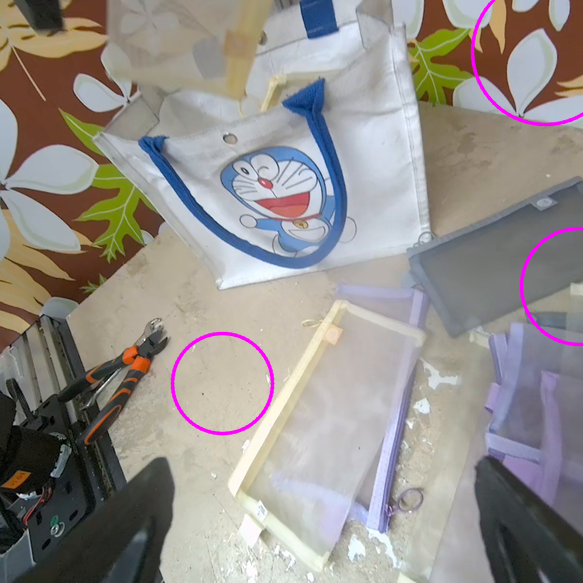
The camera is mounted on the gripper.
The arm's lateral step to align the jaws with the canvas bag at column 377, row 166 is 0.05 m right.
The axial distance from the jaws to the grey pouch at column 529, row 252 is 0.29 m.
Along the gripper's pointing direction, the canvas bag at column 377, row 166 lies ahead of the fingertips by 0.29 m.
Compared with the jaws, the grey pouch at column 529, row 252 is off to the right.
